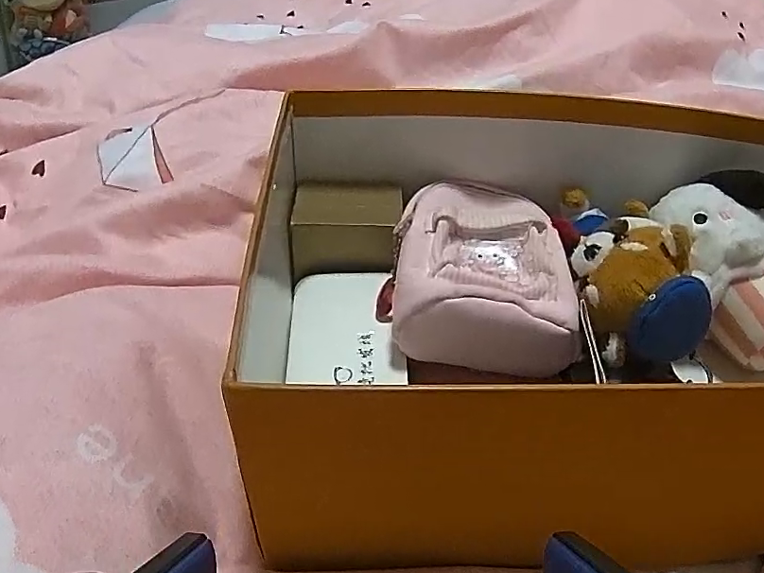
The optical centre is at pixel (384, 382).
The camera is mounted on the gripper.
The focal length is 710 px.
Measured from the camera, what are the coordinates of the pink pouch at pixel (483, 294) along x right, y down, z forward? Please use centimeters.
(4.5, -3.6, 30.7)
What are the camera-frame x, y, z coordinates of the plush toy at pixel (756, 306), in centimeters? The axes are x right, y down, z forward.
(19.9, -3.7, 33.5)
